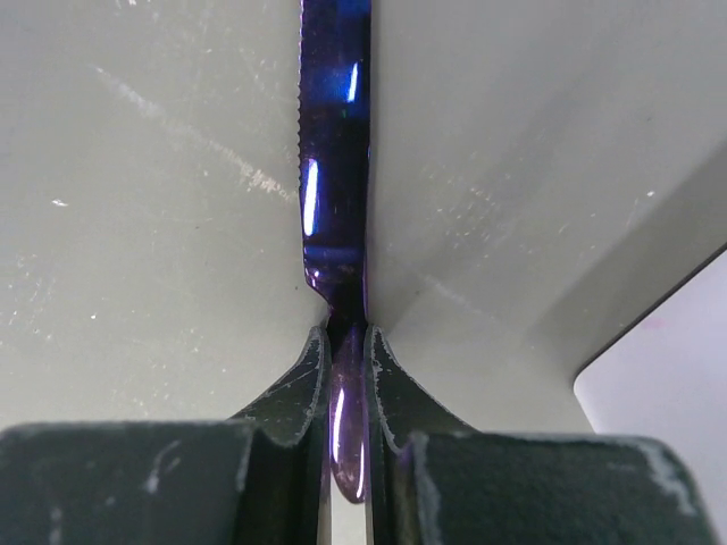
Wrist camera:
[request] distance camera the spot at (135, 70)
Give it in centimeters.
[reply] 11 cm
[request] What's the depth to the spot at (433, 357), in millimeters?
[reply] 153 mm
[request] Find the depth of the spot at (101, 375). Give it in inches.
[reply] 6 in
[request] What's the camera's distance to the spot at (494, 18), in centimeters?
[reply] 11 cm
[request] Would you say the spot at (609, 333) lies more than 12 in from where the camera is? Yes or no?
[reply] No
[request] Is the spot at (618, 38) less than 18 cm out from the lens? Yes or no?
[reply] Yes
